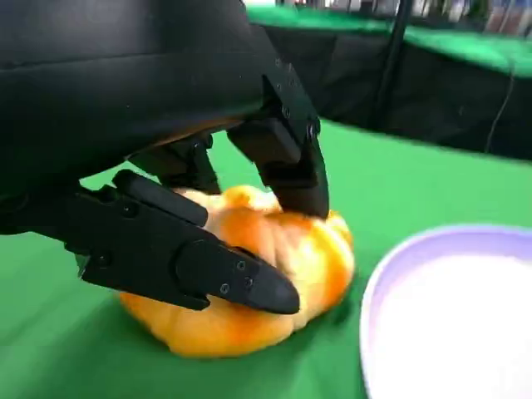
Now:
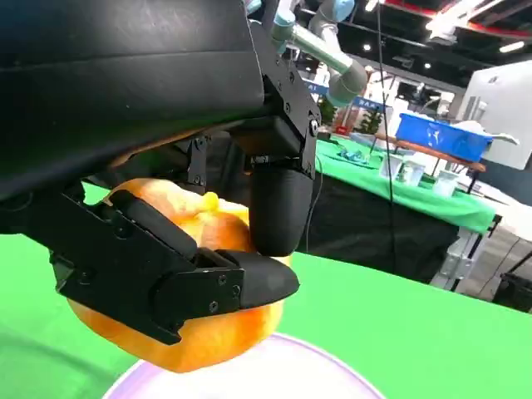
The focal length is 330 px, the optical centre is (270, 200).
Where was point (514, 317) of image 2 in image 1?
out of view
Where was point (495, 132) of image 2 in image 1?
out of view
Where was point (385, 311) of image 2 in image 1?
out of view
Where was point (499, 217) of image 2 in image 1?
out of view
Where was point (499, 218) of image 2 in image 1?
out of view
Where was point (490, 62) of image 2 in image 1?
out of view
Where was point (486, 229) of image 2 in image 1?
out of view
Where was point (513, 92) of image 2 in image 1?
out of view
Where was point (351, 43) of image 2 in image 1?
out of view
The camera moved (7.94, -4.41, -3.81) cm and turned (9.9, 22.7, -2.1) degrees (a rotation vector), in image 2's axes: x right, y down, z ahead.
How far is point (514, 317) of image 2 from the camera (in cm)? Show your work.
Match in image 1: out of view, so can't triangulate
Depth ≈ 46.3 cm
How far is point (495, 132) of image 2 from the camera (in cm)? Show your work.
Match in image 1: out of view, so can't triangulate
Depth ≈ 116.0 cm
